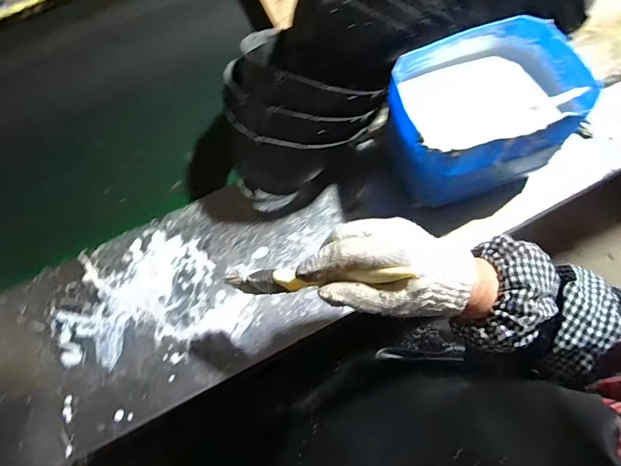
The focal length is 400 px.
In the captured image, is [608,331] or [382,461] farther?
[382,461]

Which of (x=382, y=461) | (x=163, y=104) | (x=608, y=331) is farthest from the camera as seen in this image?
(x=163, y=104)

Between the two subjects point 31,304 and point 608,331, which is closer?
point 608,331

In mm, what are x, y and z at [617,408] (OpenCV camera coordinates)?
(163, 93, 212)

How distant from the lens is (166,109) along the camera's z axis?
0.69 metres

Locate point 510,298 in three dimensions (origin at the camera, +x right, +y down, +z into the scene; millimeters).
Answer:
(154, 51, 307)

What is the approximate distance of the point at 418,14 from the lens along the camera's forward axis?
44.2 cm

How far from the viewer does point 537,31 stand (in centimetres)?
43.4

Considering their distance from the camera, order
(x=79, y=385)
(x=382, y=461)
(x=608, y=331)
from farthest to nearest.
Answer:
(x=382, y=461)
(x=79, y=385)
(x=608, y=331)

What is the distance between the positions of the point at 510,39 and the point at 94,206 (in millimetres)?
598

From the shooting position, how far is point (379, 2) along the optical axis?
0.42 m

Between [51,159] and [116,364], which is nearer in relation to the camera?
[116,364]

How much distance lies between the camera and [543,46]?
0.44 metres

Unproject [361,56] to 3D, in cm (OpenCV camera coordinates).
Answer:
(6.0, -20.5, 46.2)

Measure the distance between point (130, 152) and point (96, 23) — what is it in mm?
212

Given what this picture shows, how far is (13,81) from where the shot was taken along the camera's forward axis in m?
0.56

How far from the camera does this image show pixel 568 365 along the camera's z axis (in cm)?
32.2

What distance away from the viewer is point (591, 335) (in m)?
0.31

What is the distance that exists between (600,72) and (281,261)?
50.9cm

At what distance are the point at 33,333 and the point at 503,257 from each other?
0.50m

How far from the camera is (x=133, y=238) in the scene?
1.631ft

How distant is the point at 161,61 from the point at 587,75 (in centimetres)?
62.6

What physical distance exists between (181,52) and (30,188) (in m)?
0.33
